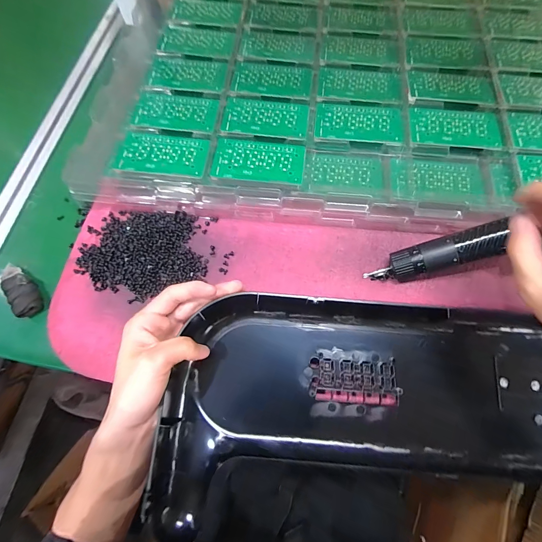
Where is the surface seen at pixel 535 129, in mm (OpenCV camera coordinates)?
(320, -170, 367)

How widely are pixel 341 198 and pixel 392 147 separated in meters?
0.10

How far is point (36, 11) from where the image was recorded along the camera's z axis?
41.81 inches

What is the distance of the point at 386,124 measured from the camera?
383mm

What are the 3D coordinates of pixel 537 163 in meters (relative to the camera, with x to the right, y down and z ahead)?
(0.304, -0.122, 0.346)

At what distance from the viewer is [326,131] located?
1.253 feet

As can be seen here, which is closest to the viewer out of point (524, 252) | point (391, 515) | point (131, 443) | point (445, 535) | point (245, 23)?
point (524, 252)

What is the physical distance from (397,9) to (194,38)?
1.018 feet

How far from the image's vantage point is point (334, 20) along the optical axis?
0.46 meters

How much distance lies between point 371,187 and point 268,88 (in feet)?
0.65

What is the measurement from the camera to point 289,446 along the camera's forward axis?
0.915 ft

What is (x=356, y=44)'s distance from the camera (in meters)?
0.44

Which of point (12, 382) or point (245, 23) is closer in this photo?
point (245, 23)

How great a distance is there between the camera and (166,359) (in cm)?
24.9

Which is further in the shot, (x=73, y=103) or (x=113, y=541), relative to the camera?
(x=73, y=103)

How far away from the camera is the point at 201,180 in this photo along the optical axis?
0.37 meters

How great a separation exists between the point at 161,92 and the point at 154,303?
0.31m

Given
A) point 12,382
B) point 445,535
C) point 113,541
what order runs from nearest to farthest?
1. point 113,541
2. point 445,535
3. point 12,382

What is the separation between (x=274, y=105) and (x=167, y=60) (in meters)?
0.17

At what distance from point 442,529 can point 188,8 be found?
969mm

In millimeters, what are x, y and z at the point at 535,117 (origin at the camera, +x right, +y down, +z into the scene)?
(326, -188, 374)

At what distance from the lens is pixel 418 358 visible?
14.48 inches

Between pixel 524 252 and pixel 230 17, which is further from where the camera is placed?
pixel 230 17
